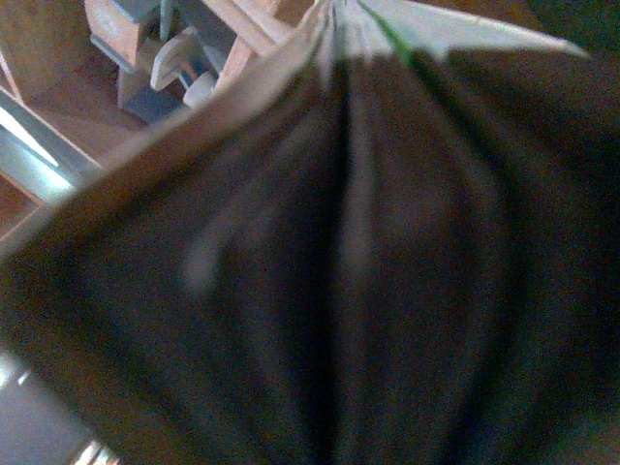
[INFO] viewer distance to pixel (131, 422): 76 millimeters
[INFO] pixel (230, 259) camera range: 88 millimeters
[INFO] pixel (191, 45) distance from lens: 474 millimeters
[INFO] distance from camera to pixel (153, 210): 91 millimeters
